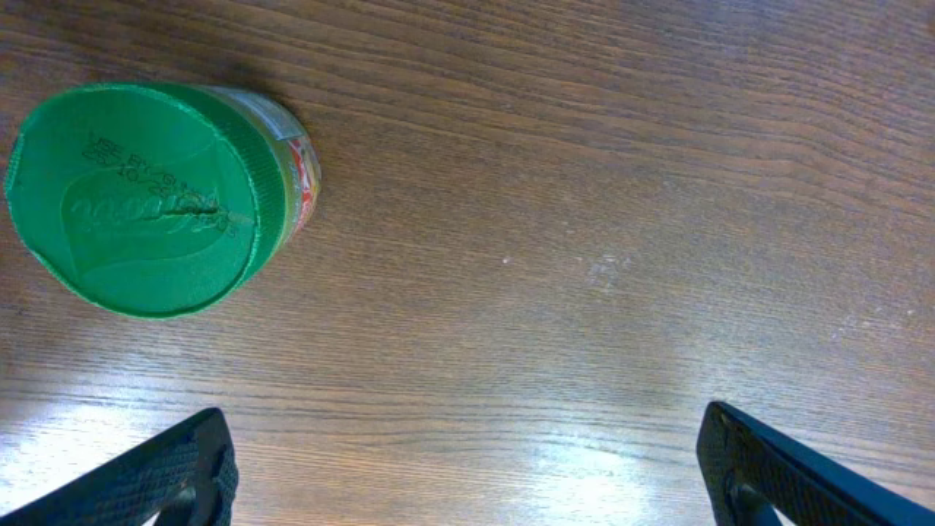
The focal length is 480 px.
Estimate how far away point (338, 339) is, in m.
0.237
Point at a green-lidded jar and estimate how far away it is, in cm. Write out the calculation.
Position in the image: (164, 177)
Opposite edges: (162, 84), (162, 317)
Span in the image = 317 - 84 = 233 px
Physical span ~ 6.6 cm
Depth = focal length * physical span / span in the image = 480 * 6.6 / 233 = 13.6 cm
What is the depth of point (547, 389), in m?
0.255
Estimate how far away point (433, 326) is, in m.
0.239
